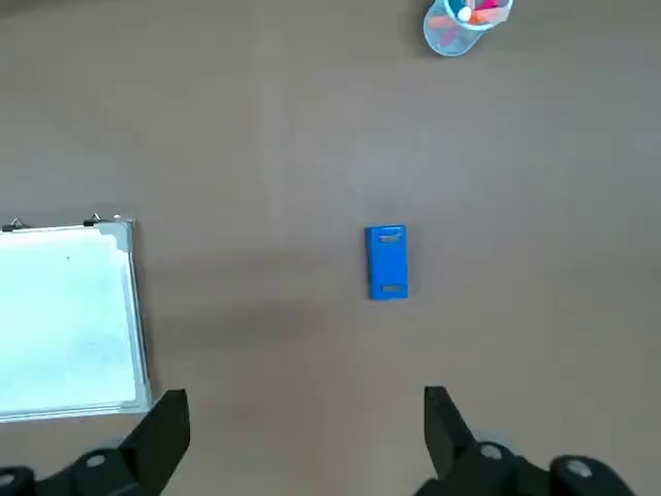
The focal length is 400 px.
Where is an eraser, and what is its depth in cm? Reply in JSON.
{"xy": [386, 260], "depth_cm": 58.0}
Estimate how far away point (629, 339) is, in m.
0.631
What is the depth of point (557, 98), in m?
0.587
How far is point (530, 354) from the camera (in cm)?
63.0
